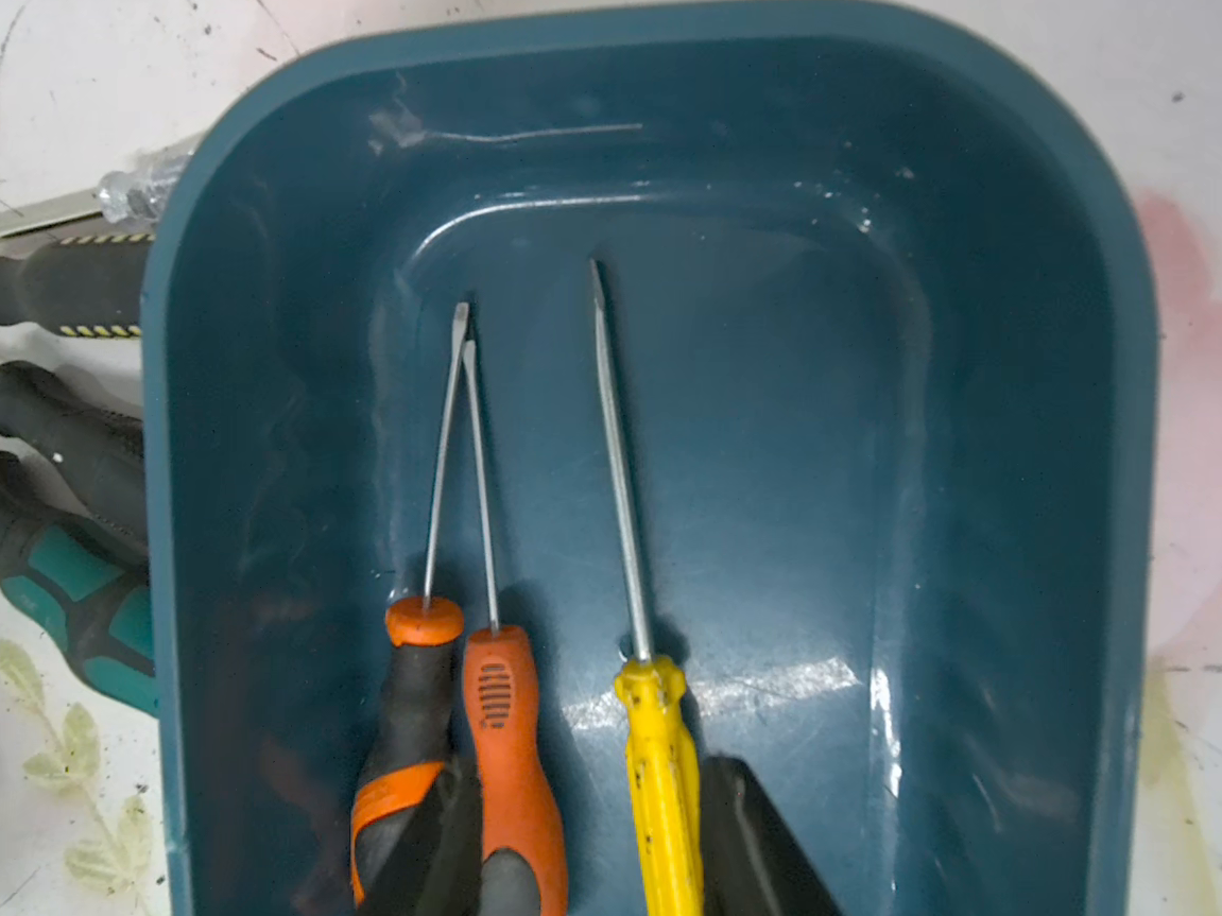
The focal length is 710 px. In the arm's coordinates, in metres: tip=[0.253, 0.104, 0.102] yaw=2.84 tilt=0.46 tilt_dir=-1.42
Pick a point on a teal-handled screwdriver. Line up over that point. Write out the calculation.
Teal-handled screwdriver: at (66, 574)
Where the gripper would land: (662, 592)
Error right in the image: about -0.158 m
Error up in the image: about 0.000 m
Image right, in the arm's axes = (cos(yaw), sin(yaw)) = (cos(2.84), sin(2.84)) = (-0.955, 0.297)
Image up, in the arm's axes = (-sin(yaw), cos(yaw)) = (-0.297, -0.955)
Move = error right * image right + error up * image up = -0.158 * (-0.955, 0.297) + 0.000 * (-0.297, -0.955) = (0.151, -0.047) m
Goal = tip + move = (0.253, 0.104) + (0.151, -0.047) = (0.404, 0.057) m
Distance to move = sqrt(0.151^2 + (-0.047)^2) = 0.158 m
Lined up before the move (within 0.02 m)? 0.158 >= 0.02, so no
